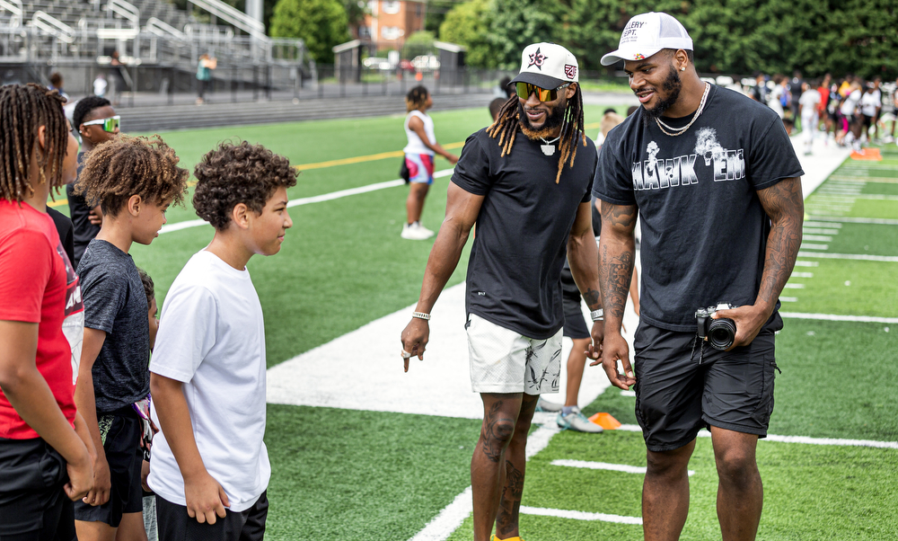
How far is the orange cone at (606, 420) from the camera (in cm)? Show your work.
Edges: (594, 414), (618, 428)
Real size ≈ 18.8 cm
Size in pixels = √((618 - 594)² + (428 - 414)²) = 28 px
Focal length ≈ 890 px
Distance from the camera = focal length · real size / size in pixels = 890 · 18.8 / 28 = 597.6 cm
